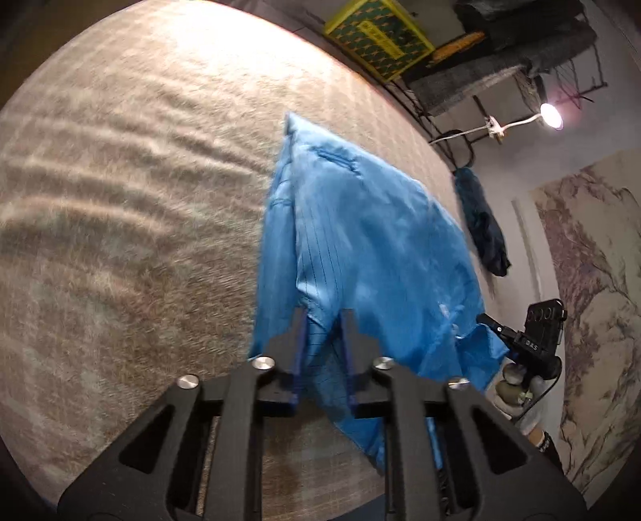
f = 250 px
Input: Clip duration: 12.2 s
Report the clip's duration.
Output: The clip lasts 12.2 s.
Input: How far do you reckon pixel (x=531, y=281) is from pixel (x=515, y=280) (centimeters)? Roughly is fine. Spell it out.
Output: Eleven centimetres.
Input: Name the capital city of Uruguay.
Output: Montevideo
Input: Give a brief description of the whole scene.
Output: A black two-fingered gripper reaches toward shiny blue fabric lying on a beige and brown checked surface. On the right, a gloved hand is near a small black device, with a marbled panel beside it. Dark garments, a yellow and green box and a bright light are in the background.
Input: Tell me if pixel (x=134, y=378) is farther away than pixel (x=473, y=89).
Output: No.
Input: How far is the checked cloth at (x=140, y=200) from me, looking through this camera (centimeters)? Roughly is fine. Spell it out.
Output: Twelve centimetres.
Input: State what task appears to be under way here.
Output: A blue piece of fabric seems to be being handled or folded with a gripper.
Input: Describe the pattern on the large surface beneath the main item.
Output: It has a faint checked pattern in beige and brown tones.
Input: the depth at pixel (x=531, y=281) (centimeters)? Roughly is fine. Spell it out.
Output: One hundred two centimetres.
